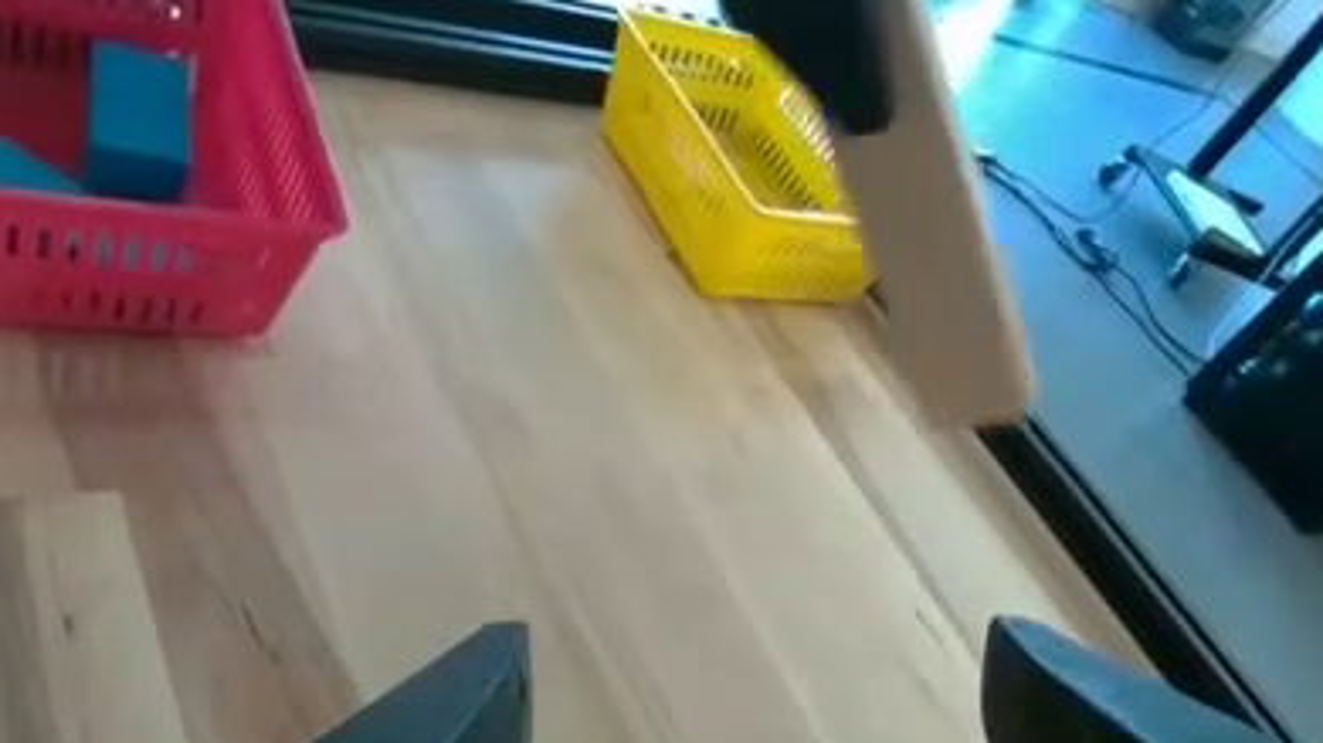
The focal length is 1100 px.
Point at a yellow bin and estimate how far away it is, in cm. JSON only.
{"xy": [680, 100], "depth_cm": 47.9}
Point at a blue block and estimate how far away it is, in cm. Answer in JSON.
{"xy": [144, 83], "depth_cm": 36.4}
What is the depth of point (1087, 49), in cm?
439.7
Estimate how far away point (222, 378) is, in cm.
33.7
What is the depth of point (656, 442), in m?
0.41
